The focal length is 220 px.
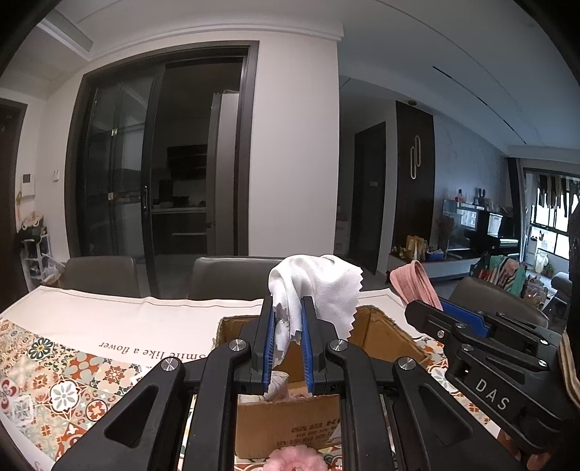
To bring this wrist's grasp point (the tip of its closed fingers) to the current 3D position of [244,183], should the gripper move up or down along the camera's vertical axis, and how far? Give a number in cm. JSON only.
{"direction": "up", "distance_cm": 42.4}

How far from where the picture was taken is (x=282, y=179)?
1.35 meters

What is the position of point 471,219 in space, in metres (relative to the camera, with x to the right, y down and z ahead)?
(2.822, -0.412, 2.552)

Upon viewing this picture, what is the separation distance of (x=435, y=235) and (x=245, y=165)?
2.59 meters

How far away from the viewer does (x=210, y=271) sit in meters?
0.66

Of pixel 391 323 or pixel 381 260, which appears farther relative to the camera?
pixel 381 260

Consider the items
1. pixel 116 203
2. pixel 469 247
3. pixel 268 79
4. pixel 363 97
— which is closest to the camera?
pixel 268 79

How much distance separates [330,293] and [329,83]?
1632mm

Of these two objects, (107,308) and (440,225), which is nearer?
(107,308)

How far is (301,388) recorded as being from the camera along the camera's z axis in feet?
1.03

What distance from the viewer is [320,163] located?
4.496 feet

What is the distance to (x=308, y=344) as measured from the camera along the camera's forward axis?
0.267ft

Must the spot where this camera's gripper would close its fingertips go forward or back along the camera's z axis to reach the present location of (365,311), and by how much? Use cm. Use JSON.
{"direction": "forward", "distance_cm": 18.8}

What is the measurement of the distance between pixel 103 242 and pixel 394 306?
75.58 inches

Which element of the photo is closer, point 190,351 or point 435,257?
point 190,351

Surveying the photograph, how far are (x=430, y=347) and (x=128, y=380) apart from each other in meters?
0.63

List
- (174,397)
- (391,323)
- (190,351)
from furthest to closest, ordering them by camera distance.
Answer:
1. (190,351)
2. (391,323)
3. (174,397)

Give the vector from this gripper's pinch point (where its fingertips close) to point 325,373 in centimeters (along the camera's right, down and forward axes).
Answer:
(1.3, 0.9, -6.3)

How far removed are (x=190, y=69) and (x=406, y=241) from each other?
275.2cm

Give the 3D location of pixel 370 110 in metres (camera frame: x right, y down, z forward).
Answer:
(1.171, -1.919, 2.560)

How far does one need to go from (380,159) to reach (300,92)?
1.81 meters

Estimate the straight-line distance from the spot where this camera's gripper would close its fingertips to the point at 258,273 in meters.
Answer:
0.56

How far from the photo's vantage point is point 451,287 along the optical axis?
2172mm

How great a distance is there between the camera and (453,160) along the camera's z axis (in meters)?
2.35

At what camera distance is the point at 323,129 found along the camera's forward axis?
1.32m

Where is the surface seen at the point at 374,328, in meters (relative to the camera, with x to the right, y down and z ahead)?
(0.134, 0.126, 0.309)

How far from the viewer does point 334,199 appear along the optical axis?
1.45 meters
